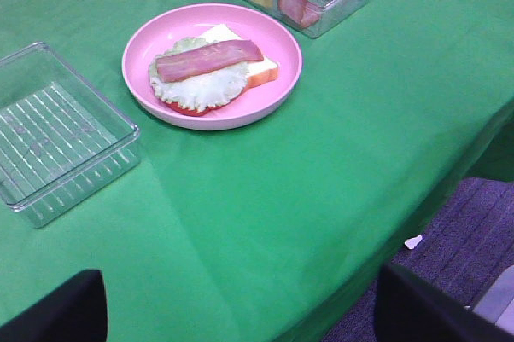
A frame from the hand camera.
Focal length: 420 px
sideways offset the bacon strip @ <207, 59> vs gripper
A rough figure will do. 31 millimeters to the left.
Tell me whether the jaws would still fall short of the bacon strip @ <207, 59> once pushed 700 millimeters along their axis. No.
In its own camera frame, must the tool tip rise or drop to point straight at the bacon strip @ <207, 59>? Up.
